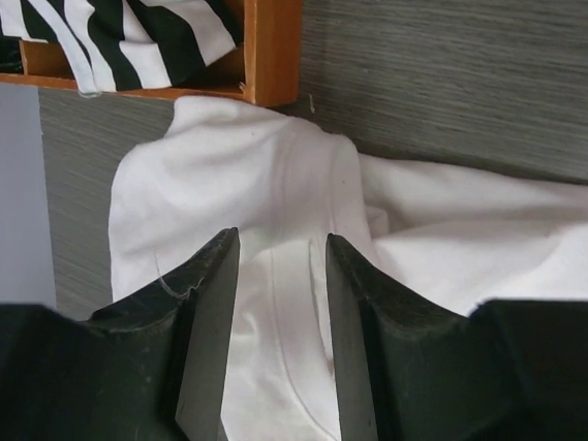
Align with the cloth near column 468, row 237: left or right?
right

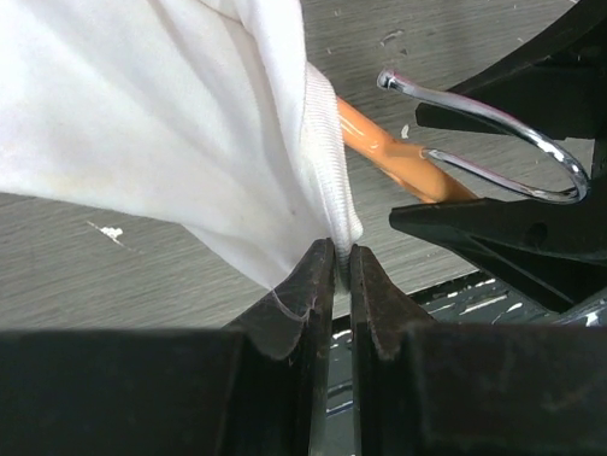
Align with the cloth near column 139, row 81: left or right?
left

